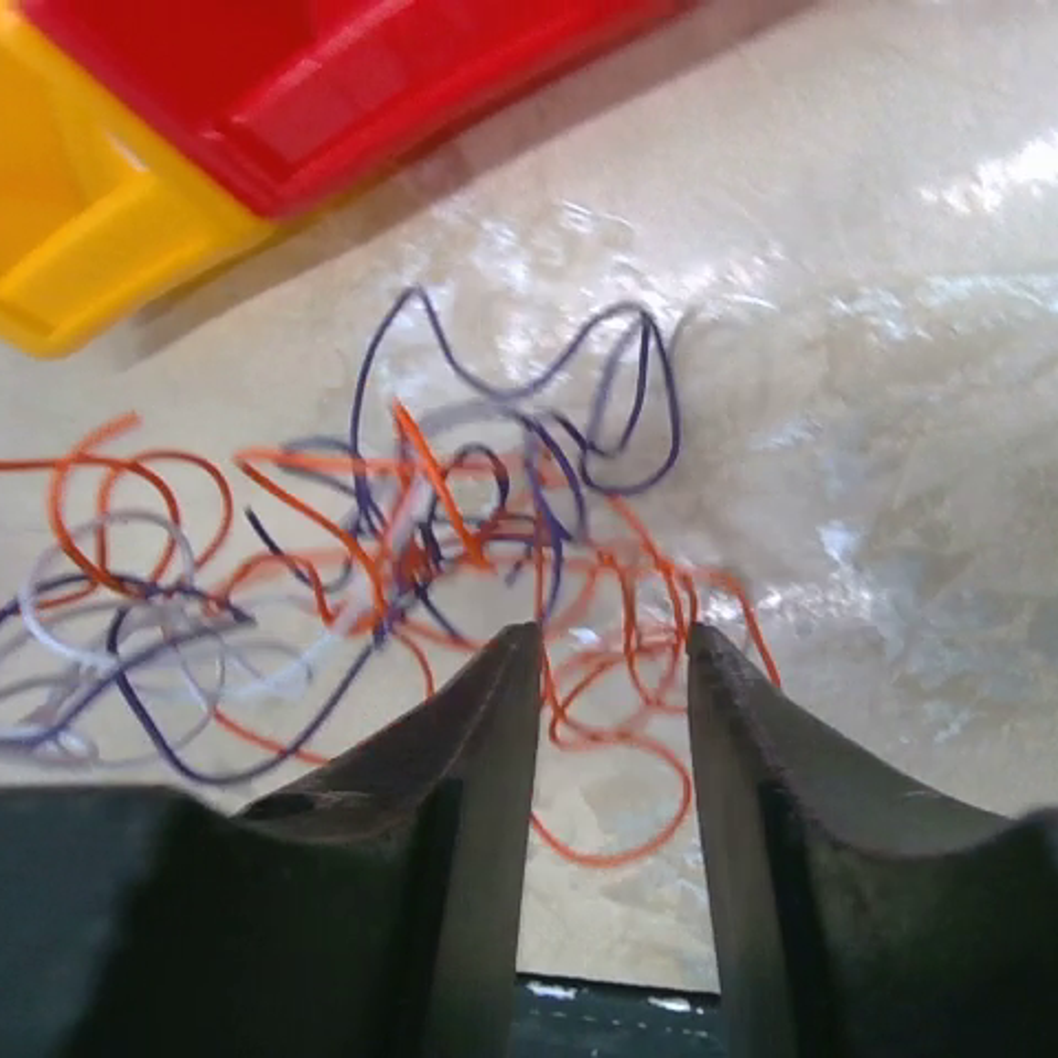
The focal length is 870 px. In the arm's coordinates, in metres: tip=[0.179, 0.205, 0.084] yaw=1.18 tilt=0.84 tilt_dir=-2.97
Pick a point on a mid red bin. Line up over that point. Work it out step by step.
Mid red bin: pixel (287, 98)
Spot straight below the gripper: (769, 567)
Gap right in the image ~ -0.098 m
Gap up in the image ~ 0.108 m
Image right, in the arm's axes = (cos(yaw), sin(yaw)) = (cos(1.18), sin(1.18)) = (0.381, 0.925)
Image up, in the arm's axes = (-sin(yaw), cos(yaw)) = (-0.925, 0.381)
Move = gap right * image right + gap up * image up = -0.098 * (0.381, 0.925) + 0.108 * (-0.925, 0.381) = (-0.137, -0.050) m
New position = tip + move = (0.179, 0.205) + (-0.137, -0.050) = (0.042, 0.155) m
Distance to move = sqrt((-0.137)**2 + (-0.050)**2) = 0.146 m
Lined up already (within 0.02 m)? 0.146 >= 0.02, so no
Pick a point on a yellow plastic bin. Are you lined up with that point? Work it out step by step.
Yellow plastic bin: pixel (82, 247)
Spot straight below the gripper: (769, 567)
Gap right in the image ~ -0.185 m
Gap up in the image ~ 0.082 m
Image right, in the arm's axes = (cos(yaw), sin(yaw)) = (cos(1.18), sin(1.18)) = (0.381, 0.925)
Image up, in the arm's axes = (-sin(yaw), cos(yaw)) = (-0.925, 0.381)
Move = gap right * image right + gap up * image up = -0.185 * (0.381, 0.925) + 0.082 * (-0.925, 0.381) = (-0.146, -0.140) m
New position = tip + move = (0.179, 0.205) + (-0.146, -0.140) = (0.033, 0.065) m
Distance to move = sqrt((-0.146)**2 + (-0.140)**2) = 0.202 m
Lined up (within 0.02 m)? 0.202 >= 0.02, so no
